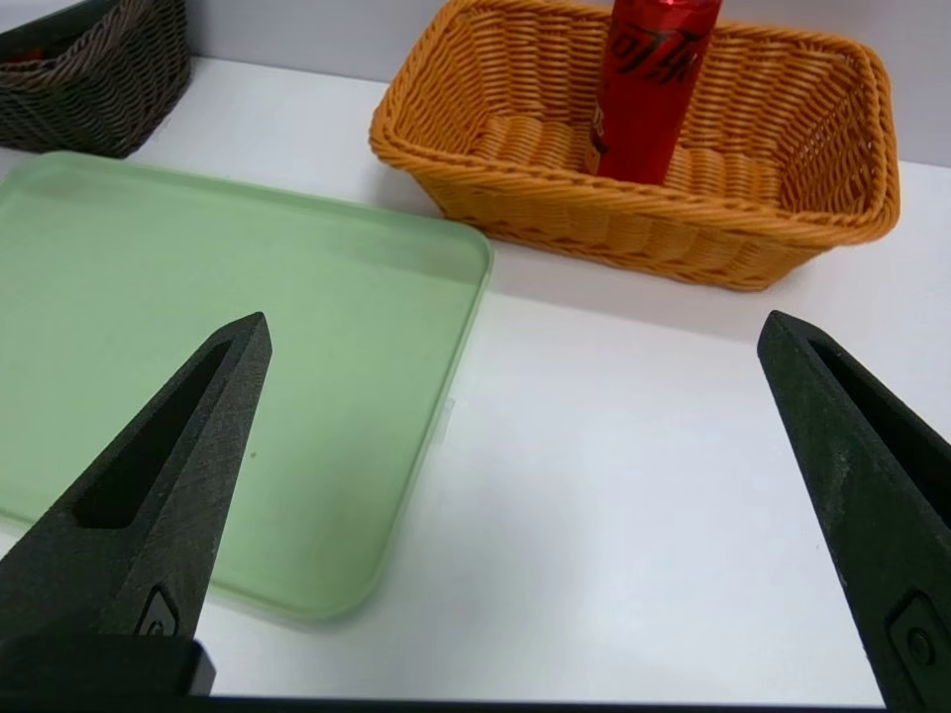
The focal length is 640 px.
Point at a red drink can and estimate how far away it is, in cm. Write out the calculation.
Position in the image: (625, 130)
Opposite edges: (602, 76), (691, 94)
Span in the image = √((691 - 602)² + (94 - 76)²) = 91 px
Real span ≈ 5.2 cm
Depth = focal length · real span / span in the image = 640 · 5.2 / 91 = 36.6 cm
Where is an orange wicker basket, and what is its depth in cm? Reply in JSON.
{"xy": [780, 191], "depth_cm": 44.7}
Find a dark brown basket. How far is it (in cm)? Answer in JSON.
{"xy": [88, 100], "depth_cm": 45.0}
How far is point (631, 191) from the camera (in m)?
0.34
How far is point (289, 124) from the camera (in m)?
0.53
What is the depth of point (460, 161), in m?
0.35
